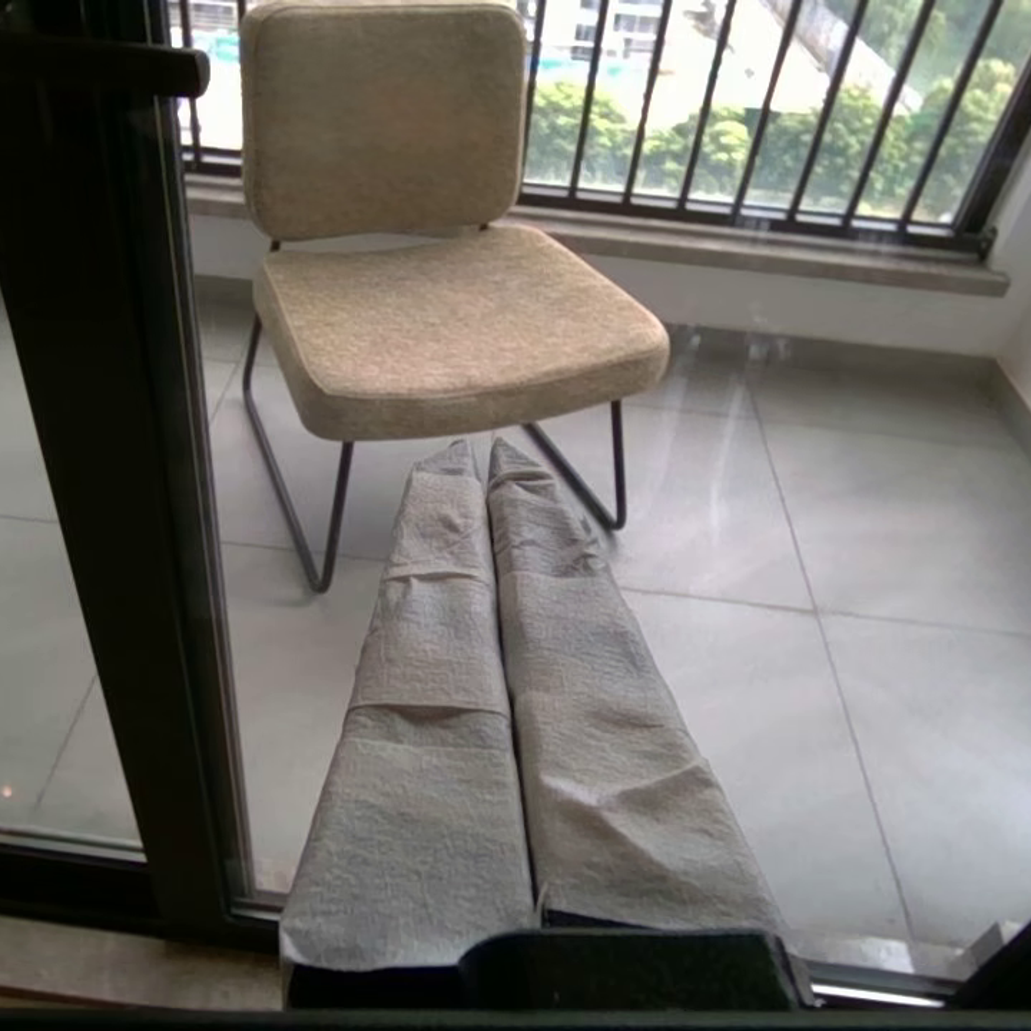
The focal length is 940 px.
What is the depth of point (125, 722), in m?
0.837
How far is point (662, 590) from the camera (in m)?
1.691
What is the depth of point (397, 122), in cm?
167.7
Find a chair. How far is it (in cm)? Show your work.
Position in the image: (430, 272)
Endpoints: (254, 294), (623, 289)
Size in pixels = √((623 - 254)² + (294 - 289)²) = 369 px
True size ≈ 65.0 cm
Distance from the camera = focal length · true size / size in pixels = 940 · 65.0 / 369 = 165.6 cm
